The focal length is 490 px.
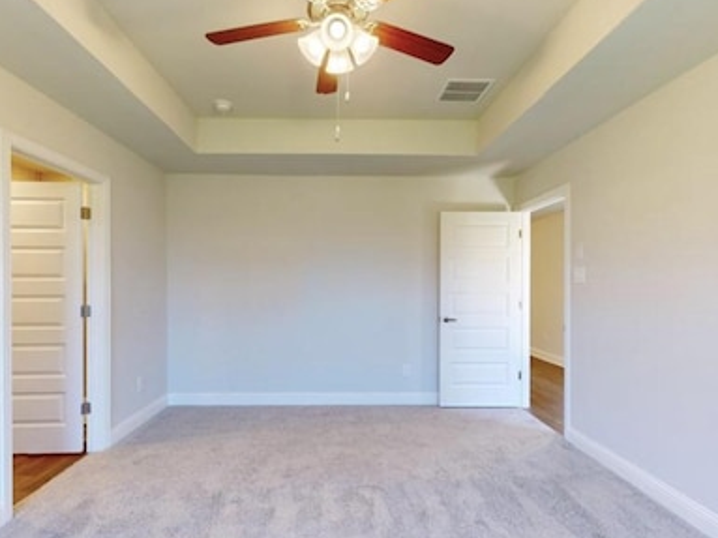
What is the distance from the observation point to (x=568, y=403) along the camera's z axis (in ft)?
13.1

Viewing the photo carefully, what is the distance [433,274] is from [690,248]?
263 cm

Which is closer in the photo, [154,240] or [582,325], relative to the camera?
[582,325]

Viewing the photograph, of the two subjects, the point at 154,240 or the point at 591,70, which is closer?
the point at 591,70

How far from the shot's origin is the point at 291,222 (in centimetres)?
501

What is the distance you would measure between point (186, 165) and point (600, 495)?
4.19m

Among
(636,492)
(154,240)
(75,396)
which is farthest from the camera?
(154,240)

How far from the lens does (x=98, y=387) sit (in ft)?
11.8

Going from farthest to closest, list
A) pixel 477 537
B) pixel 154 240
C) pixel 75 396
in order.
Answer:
pixel 154 240 → pixel 75 396 → pixel 477 537

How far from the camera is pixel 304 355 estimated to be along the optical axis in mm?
5023

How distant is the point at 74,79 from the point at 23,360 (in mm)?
2118

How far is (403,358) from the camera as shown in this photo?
5.07 metres

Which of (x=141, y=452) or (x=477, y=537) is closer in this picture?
(x=477, y=537)

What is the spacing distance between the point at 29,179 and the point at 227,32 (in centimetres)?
305

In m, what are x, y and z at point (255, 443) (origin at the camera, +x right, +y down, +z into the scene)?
(-0.81, 1.37, 3.79)

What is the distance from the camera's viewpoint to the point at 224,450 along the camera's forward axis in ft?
11.9

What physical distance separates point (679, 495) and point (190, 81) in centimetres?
393

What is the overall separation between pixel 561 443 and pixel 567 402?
330 mm

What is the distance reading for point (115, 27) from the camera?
8.45ft

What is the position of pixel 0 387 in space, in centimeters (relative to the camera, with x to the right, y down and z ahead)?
(-187, 61, 247)

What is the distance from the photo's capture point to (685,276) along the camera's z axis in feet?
8.91

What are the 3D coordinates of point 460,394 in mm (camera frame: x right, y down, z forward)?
(1003, 1258, 4910)

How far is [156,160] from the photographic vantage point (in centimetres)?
438
